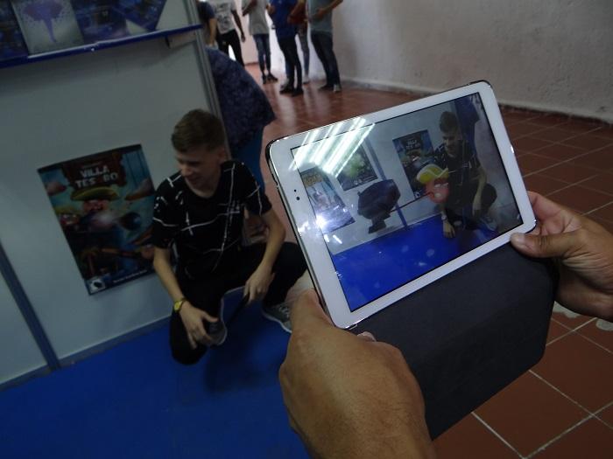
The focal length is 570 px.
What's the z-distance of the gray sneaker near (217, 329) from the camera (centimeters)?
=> 239 cm
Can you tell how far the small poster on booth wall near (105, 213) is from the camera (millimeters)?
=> 2358 mm
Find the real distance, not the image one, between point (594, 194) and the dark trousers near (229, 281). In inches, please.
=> 86 in
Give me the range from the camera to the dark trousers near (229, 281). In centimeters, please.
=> 251 cm
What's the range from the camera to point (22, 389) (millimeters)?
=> 2465 mm
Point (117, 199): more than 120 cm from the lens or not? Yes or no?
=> yes
